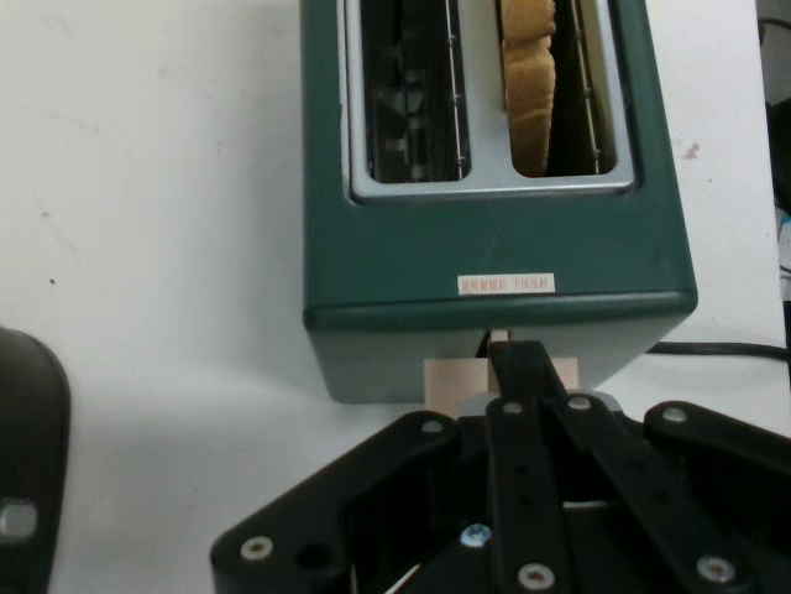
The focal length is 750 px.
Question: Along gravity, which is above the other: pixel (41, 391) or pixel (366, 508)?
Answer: pixel (366, 508)

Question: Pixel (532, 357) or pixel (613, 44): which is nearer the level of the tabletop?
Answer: pixel (613, 44)

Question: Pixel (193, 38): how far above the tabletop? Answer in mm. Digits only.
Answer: 0

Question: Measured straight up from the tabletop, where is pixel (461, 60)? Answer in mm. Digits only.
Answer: 153

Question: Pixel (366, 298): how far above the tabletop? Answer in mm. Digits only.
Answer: 156

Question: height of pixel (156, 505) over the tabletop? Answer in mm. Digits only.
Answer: 0

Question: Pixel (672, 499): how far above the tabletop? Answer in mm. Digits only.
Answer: 266

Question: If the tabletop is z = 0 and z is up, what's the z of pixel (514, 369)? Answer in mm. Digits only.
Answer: 205

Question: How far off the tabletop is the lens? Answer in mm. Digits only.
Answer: 379

